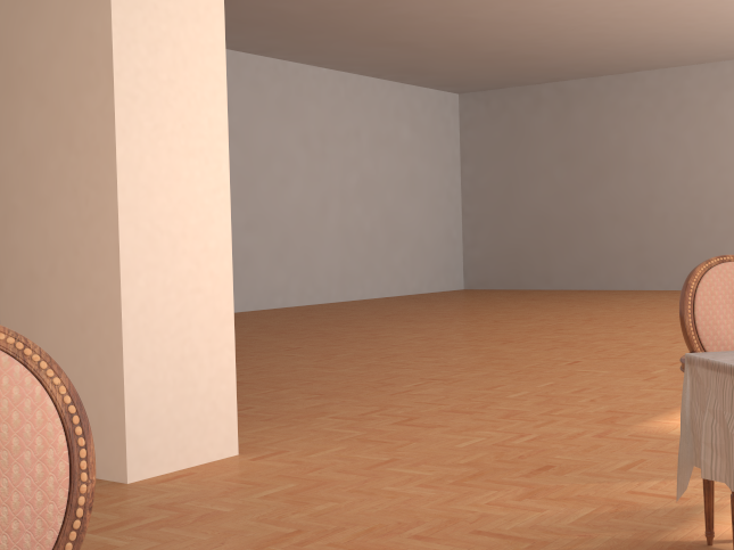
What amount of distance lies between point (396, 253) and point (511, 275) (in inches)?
103

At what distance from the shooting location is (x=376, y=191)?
1836 cm

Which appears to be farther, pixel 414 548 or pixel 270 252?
pixel 270 252

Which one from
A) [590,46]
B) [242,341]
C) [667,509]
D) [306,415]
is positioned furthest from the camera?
[590,46]

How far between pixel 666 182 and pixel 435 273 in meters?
4.79

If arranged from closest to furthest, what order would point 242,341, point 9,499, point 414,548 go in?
point 9,499 → point 414,548 → point 242,341

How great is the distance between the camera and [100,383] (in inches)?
177

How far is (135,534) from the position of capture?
3630 mm

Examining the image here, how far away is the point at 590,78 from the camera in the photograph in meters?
18.7

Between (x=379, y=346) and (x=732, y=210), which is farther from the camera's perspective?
(x=732, y=210)

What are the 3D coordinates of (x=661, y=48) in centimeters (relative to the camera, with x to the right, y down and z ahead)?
(473, -364, 1588)

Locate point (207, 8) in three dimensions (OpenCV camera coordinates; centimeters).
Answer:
(-74, -125, 478)

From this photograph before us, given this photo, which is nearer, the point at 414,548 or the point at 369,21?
the point at 414,548

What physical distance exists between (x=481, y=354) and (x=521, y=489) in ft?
15.7

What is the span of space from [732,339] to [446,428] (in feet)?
7.85

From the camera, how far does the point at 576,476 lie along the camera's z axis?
419 cm

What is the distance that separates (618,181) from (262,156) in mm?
6754

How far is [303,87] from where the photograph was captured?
55.1ft

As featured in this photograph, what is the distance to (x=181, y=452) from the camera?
465cm

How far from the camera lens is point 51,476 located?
1.25 meters

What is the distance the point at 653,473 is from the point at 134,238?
2438 mm

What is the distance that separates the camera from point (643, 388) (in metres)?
6.51

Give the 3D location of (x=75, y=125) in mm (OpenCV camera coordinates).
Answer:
(-1278, -657, 4536)
